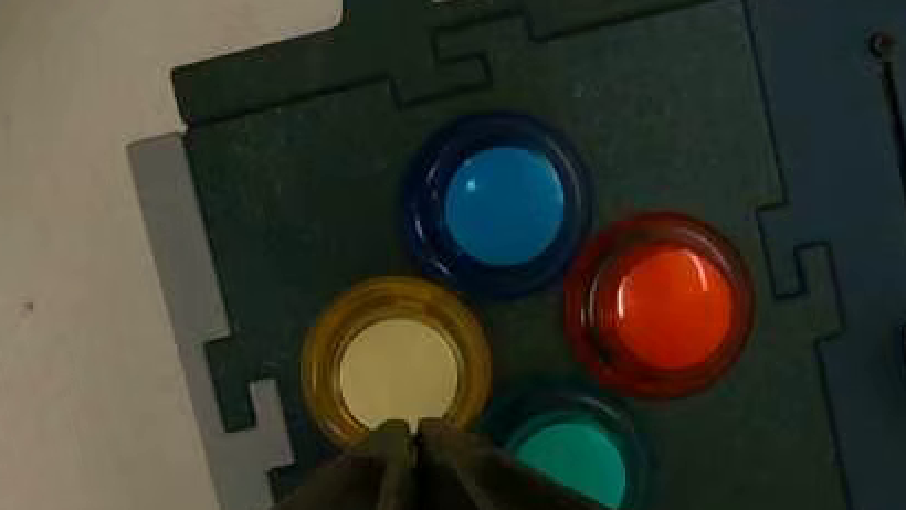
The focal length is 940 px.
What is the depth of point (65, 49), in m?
0.246
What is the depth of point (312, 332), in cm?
16.3
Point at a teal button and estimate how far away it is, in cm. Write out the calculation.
Position in the image: (566, 451)
Opposite edges: (528, 429), (625, 477)
Span in the image = sqrt((625 - 528)^2 + (477 - 429)^2) = 108 px
Actual span: about 1.8 cm
Depth = focal length * actual span / span in the image = 940 * 1.8 / 108 = 15.7 cm
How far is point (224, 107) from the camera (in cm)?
16.2
